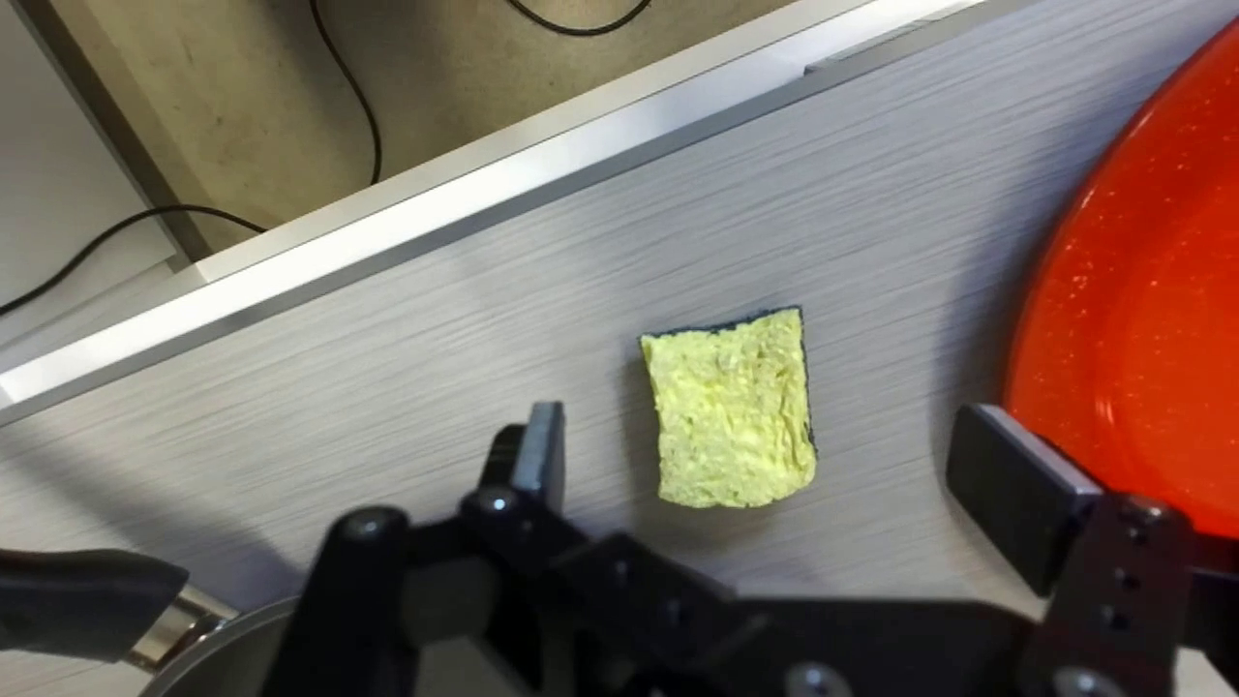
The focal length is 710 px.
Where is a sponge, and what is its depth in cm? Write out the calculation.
Pixel: (736, 417)
Edge pixels: (720, 325), (743, 508)
Apparent span = sqrt((743 - 720)^2 + (508 - 325)^2) = 184 px
Actual span ≈ 6.3 cm
Distance = focal length * actual span / apparent span = 710 * 6.3 / 184 = 24.3 cm
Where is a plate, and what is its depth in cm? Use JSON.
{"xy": [1161, 349], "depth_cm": 23.6}
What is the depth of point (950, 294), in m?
0.232
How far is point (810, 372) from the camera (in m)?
0.245
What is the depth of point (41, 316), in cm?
89.4
